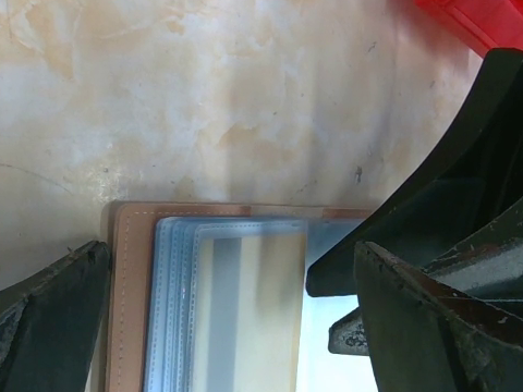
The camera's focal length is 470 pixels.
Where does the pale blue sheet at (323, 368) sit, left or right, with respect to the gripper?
Right
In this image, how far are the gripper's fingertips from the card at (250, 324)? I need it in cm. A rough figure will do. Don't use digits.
Five centimetres
